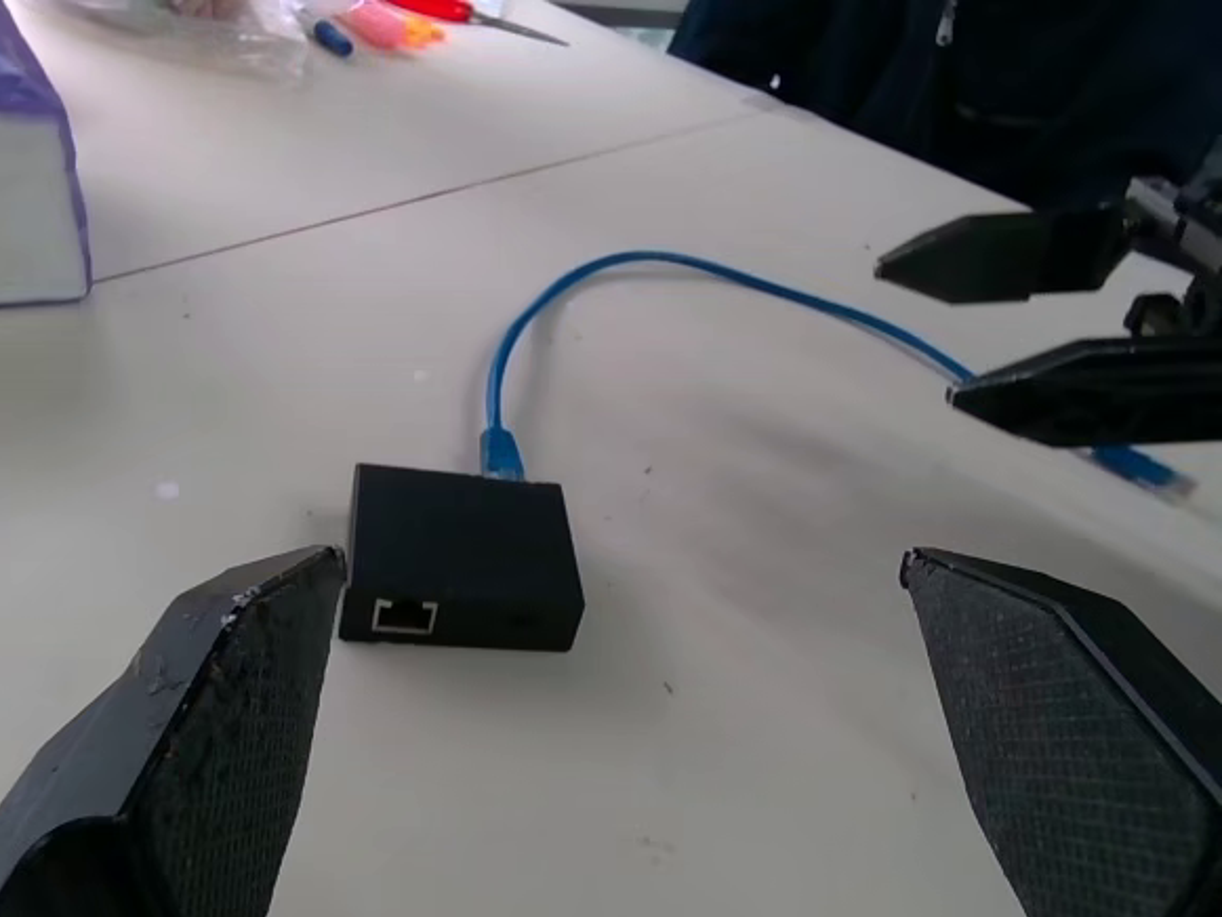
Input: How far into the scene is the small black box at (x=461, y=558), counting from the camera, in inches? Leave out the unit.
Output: 7.6
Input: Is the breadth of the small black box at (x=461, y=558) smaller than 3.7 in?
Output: yes
